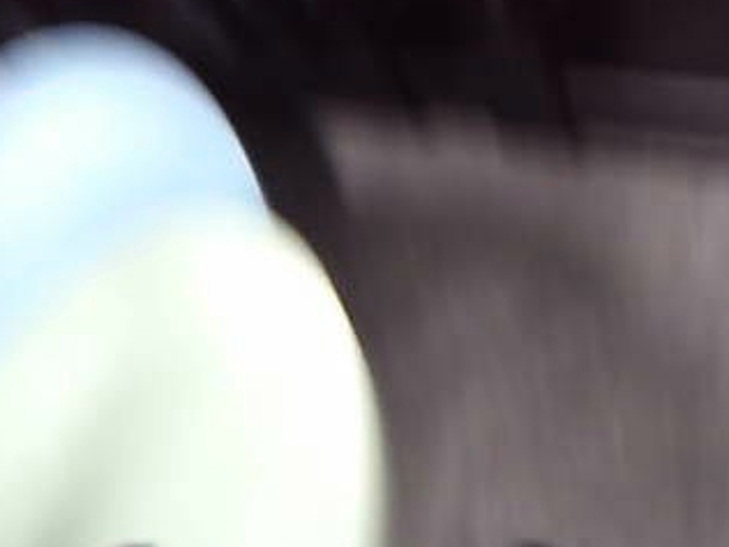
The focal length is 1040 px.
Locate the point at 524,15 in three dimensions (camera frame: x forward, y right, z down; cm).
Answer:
(24.2, 3.6, -5.8)

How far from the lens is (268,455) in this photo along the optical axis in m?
0.227

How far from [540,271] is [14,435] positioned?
157 millimetres

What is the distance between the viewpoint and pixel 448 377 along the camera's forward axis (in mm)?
291

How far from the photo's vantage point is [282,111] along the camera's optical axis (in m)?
0.344

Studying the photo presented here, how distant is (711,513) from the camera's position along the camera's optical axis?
248 mm

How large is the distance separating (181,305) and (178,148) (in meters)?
0.097

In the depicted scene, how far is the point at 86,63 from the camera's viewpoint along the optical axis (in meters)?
0.359

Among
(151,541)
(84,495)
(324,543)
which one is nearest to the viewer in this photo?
(324,543)

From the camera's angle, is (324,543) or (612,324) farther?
(612,324)

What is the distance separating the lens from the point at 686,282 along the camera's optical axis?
0.265 metres

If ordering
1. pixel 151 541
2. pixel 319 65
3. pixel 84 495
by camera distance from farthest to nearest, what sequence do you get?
pixel 319 65, pixel 84 495, pixel 151 541

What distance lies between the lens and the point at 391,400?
0.980 feet

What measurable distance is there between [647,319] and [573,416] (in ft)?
0.102

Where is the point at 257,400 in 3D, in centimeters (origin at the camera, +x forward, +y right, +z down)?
(23.6, -2.5, 2.9)

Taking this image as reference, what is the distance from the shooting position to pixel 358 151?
1.064 ft

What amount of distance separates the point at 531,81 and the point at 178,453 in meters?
0.127

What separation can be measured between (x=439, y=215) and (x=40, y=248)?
6.40 inches

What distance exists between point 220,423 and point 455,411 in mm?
73

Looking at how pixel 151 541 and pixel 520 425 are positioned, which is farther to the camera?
pixel 520 425

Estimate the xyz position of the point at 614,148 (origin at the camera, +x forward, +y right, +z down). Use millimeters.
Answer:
(283, 66, -33)

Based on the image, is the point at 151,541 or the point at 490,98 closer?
the point at 151,541

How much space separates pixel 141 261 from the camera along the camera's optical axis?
281 mm
